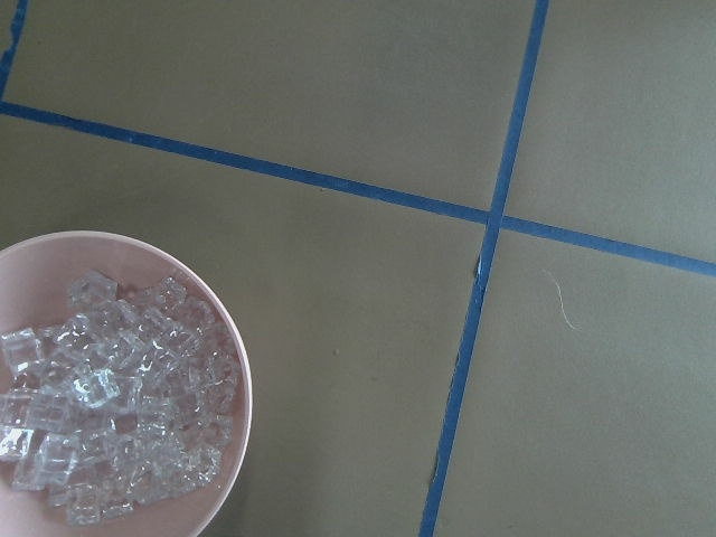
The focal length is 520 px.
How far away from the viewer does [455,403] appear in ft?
1.283

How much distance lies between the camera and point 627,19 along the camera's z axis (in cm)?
41.2

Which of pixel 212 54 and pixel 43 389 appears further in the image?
pixel 212 54

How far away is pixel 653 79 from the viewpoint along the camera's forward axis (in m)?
0.408

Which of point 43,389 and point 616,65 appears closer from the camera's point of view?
point 43,389

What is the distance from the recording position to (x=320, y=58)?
16.12 inches

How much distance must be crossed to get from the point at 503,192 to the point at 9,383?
0.379 meters

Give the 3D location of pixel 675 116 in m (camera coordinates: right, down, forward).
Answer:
(0.249, -0.118, 0.406)

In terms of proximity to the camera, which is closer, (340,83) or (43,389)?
(43,389)

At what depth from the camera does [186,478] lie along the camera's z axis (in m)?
0.346

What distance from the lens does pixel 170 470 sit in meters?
0.347

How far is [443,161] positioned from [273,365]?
0.205 metres

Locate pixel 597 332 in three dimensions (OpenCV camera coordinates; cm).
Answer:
(18.2, 5.0, 39.5)

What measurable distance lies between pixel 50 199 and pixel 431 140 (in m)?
0.300

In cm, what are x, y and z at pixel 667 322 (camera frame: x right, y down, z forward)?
(23.6, 4.3, 39.5)

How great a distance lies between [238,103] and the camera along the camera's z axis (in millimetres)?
407

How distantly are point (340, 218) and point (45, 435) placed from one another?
0.254 m

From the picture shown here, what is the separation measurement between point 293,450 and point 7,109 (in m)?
0.349

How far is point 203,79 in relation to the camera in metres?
0.408

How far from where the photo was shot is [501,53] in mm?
410

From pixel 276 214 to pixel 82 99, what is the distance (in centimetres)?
18.0
